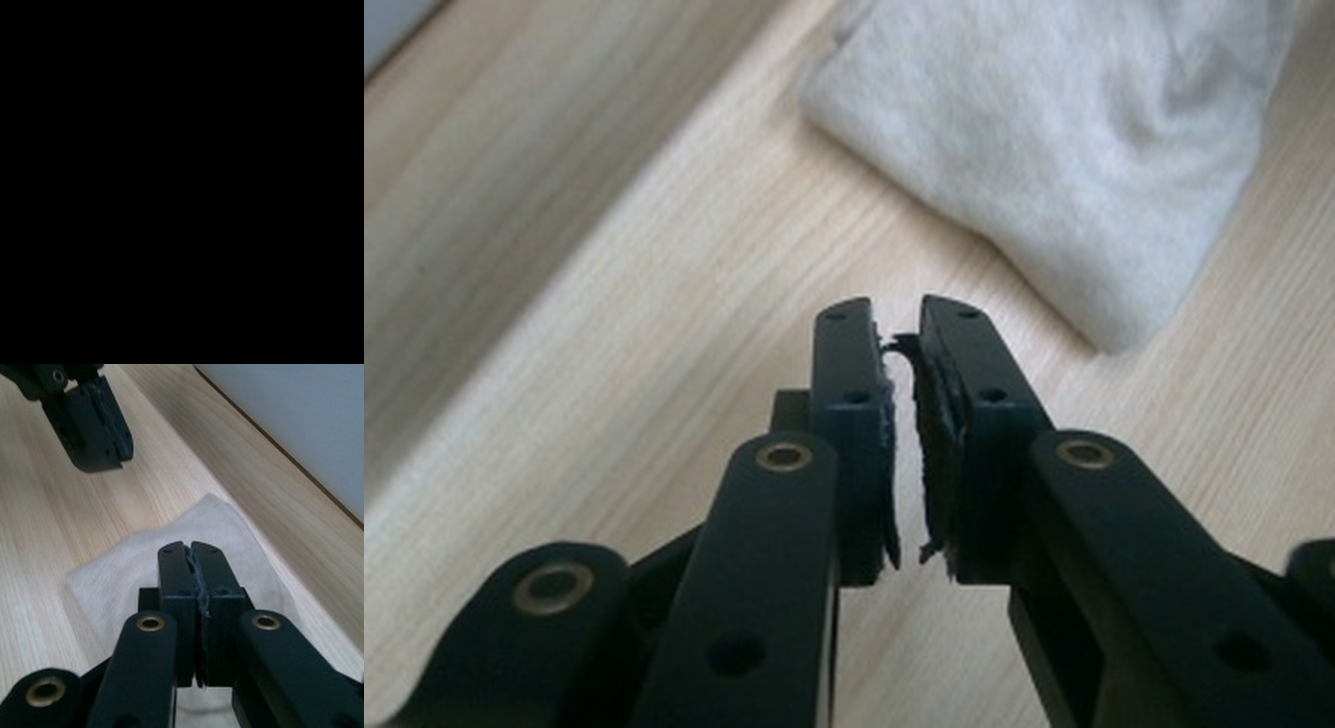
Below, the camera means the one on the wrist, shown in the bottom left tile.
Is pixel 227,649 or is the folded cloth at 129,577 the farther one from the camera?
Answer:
folded cloth at 129,577
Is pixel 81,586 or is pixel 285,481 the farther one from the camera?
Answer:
pixel 285,481
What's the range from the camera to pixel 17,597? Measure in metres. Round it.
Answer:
0.16
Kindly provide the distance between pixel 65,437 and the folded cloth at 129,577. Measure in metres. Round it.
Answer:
0.07
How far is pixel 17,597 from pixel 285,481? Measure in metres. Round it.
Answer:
0.16
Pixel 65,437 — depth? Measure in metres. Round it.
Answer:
0.15
